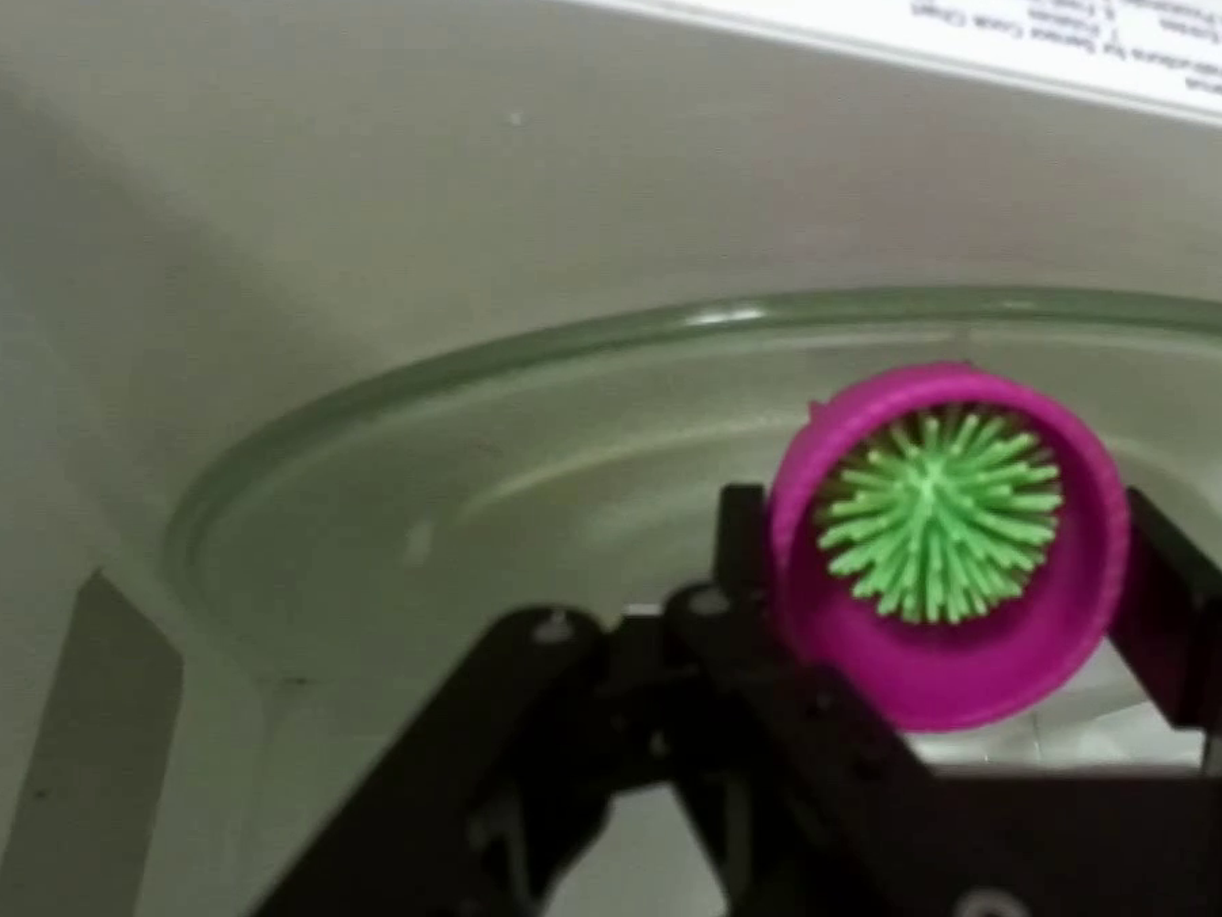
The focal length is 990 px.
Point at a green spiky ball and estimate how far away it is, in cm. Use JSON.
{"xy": [935, 512], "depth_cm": 15.7}
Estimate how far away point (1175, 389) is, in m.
0.20
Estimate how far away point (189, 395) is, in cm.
20.6
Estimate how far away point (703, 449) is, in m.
0.22
